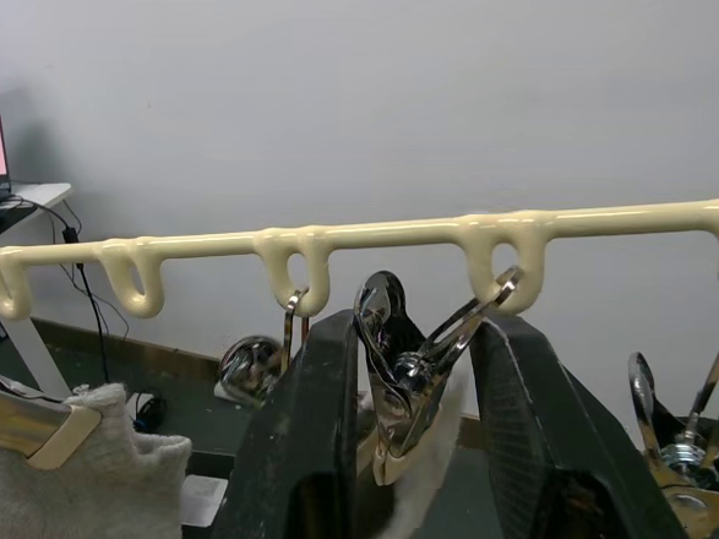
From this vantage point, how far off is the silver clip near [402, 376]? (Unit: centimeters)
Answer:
9.9 centimeters.
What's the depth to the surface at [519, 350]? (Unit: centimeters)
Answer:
7.8 centimeters.
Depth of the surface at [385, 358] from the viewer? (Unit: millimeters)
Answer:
99 millimeters.
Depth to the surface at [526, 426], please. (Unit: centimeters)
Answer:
6.8 centimeters.
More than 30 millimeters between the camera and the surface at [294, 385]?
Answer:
Yes.
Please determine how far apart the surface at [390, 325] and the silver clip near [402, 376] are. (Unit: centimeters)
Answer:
1.1 centimeters.
